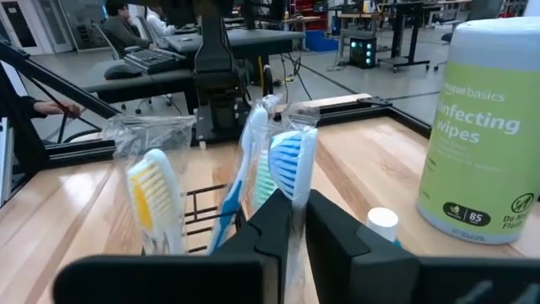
**How far is the blue-bristled wrapped toothbrush from me, looking through this camera? [millimeters] Digits only.**
96

**What side-to-side motion aligns the claw with the blue-bristled wrapped toothbrush? [millimeters] Digits only. Count right as positive.**
-3

**Quick check: fingertips to the pale green wipes canister, along the approach axis, how far? [millimeters] Digits only.**
141

**Which way and how far, horizontally and vertically, to line the fingers up with the yellow-bristled brush? [millimeters] Digits only. Use signs: + is right and up.**
-52, 5

**How far sideways must you move the gripper to be aligned with the pale green wipes canister? [millimeters] Digits only. Count right as positive.**
179

